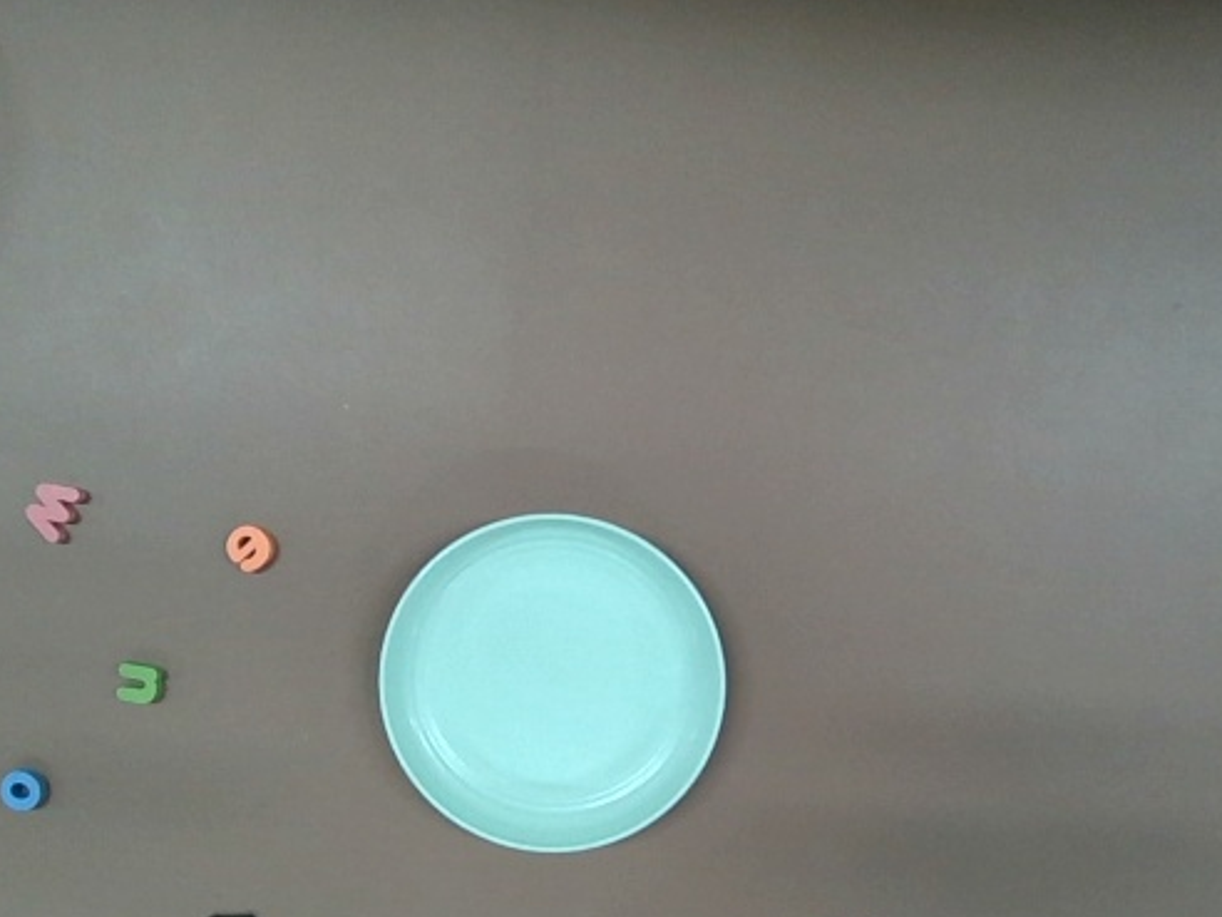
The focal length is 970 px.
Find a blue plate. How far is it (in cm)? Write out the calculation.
Location: (550, 687)
Opposite edges: (381, 683), (724, 683)
Apparent size = 724 - 381 = 343 px
Real size ~ 19.7 cm
Distance from the camera = focal length * real size / apparent size = 970 * 19.7 / 343 = 55.7 cm
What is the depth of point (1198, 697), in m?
0.56
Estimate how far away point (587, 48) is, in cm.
52.8
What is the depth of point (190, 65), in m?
0.53
